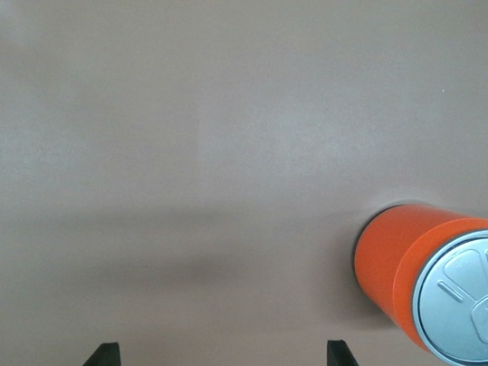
Is the gripper more to the left than the grey lid is? Reply YES or NO.
=> YES
Should the end effector go left or right so it's aligned with the can?
=> Right
